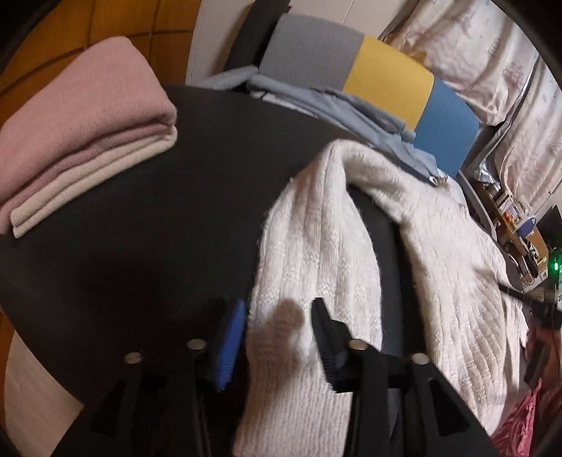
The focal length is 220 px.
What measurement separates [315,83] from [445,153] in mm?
721

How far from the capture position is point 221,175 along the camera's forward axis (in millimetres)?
218

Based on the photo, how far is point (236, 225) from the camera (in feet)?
0.613

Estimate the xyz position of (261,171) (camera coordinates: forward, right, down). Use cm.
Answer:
(23.9, -1.6, -8.5)

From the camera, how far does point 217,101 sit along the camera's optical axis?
0.333 m

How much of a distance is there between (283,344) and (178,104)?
0.401 meters

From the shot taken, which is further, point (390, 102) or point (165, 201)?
point (390, 102)

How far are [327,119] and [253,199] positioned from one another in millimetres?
590

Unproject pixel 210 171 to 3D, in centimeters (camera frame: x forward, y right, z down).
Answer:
(21.8, -7.1, -8.0)

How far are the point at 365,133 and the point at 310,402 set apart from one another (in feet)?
2.521

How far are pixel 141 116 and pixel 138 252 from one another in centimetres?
13.9

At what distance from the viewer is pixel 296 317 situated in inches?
5.48

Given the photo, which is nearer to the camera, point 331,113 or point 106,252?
point 106,252

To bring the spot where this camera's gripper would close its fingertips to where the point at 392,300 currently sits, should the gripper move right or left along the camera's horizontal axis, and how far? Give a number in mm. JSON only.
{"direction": "right", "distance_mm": 109}

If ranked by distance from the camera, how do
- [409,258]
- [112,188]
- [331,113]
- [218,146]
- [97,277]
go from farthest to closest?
[331,113], [218,146], [409,258], [112,188], [97,277]

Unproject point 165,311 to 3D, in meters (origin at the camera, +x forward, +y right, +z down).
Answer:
(0.130, -0.075, 0.045)

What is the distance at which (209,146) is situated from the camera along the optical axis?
0.798 feet

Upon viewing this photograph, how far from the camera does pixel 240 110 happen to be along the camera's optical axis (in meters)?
0.326

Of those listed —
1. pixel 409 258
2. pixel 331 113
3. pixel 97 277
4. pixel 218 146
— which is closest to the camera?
pixel 97 277

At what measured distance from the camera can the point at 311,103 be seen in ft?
2.057

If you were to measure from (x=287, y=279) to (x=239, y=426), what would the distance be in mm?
108

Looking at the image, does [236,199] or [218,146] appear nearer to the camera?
[236,199]

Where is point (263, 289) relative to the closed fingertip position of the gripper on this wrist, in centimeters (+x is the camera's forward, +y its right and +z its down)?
(2.0, -0.8, -0.4)

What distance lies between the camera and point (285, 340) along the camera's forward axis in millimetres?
132

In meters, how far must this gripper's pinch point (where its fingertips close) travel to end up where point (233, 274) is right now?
0.045

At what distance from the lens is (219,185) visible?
0.210 metres

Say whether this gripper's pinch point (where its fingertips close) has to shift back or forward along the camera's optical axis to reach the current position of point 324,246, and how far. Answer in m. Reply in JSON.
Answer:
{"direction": "forward", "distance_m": 0.034}
